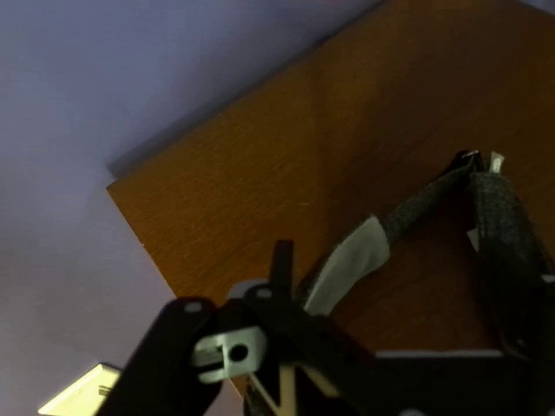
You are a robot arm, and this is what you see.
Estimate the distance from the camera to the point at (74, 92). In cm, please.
30 cm.
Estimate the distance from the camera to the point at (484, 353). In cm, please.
9 cm.
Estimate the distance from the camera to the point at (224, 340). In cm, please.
11 cm.
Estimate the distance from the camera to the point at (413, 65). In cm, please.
33 cm.
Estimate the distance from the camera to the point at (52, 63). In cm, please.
28 cm.
